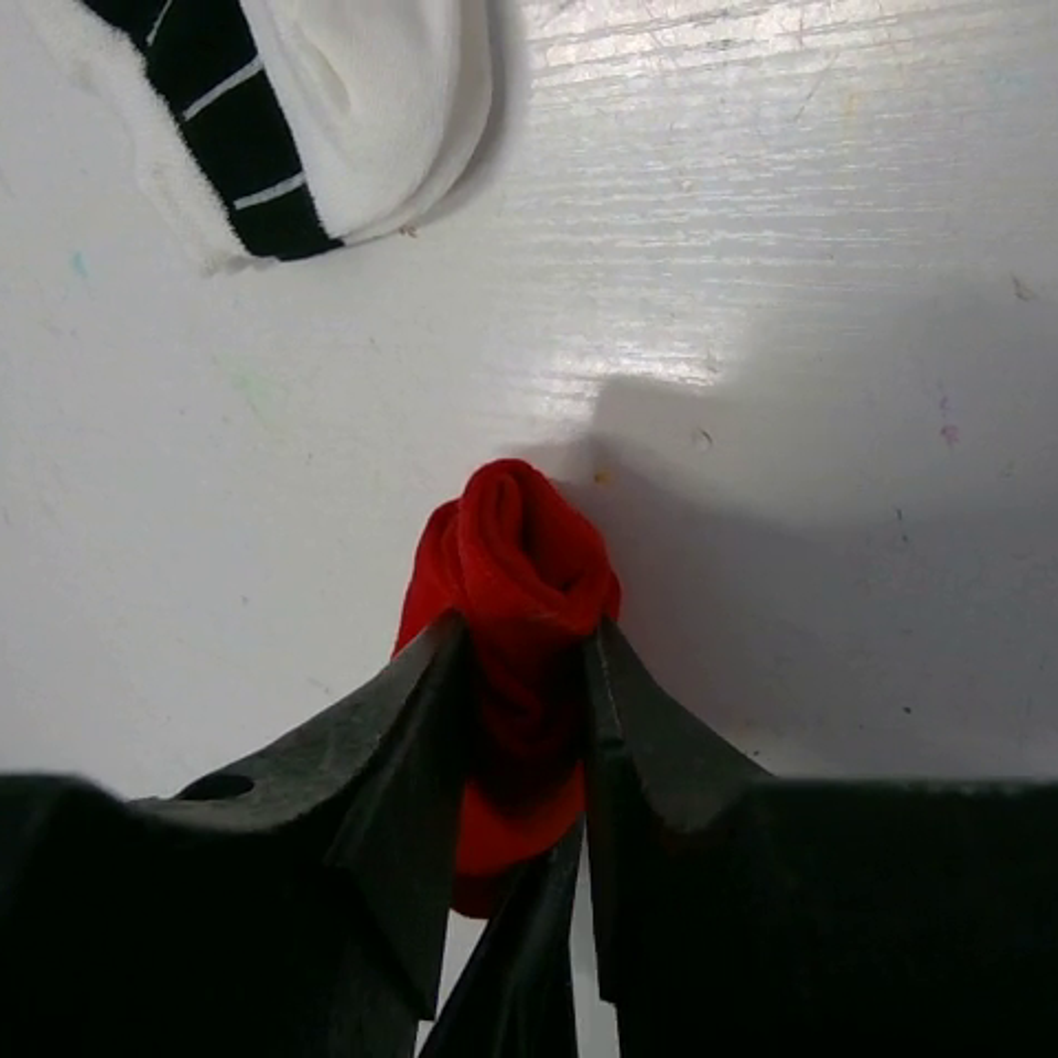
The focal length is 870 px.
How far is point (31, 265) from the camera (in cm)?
21.8
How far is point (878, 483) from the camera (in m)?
0.128
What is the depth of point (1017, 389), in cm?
11.2
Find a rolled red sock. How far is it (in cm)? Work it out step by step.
Position in the image: (527, 541)
Edge pixels: (455, 908), (536, 470)
Apparent size = √((536 - 455)² + (908 - 470)²) = 445 px
True size ≈ 8.1 cm
Depth = focal length · true size / apparent size = 870 · 8.1 / 445 = 15.8 cm
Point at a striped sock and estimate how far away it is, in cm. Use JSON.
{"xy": [344, 91], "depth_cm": 12.8}
